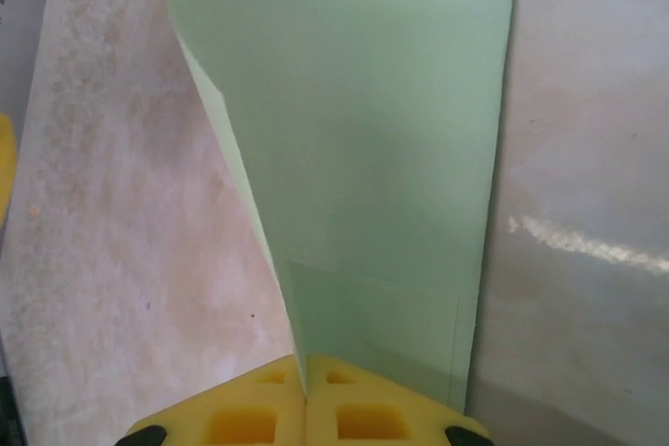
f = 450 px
[request] Are my fingertips within 0.14 meters of the paper @ (363, 102)? Answer yes or no.
[reply] Yes.
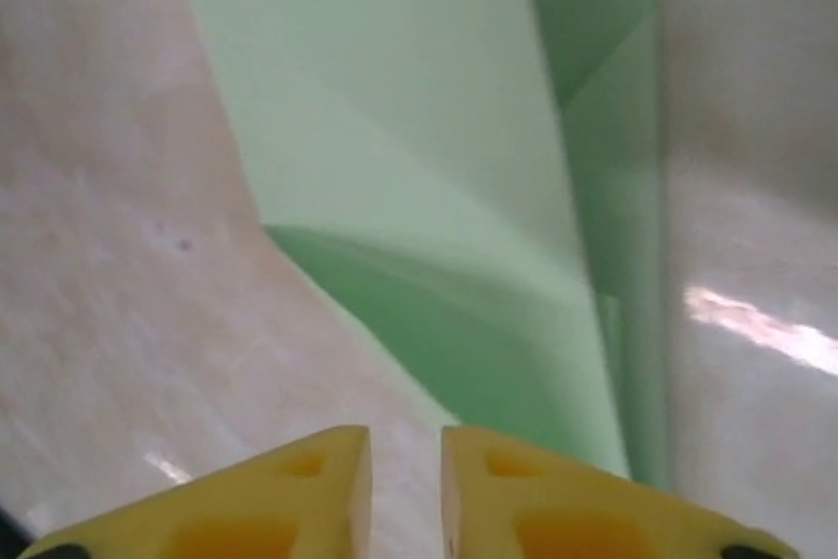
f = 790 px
[request] Are my fingertips within 0.04 meters of the pale green paper plane @ (436, 57)? Answer yes or no.
[reply] No.
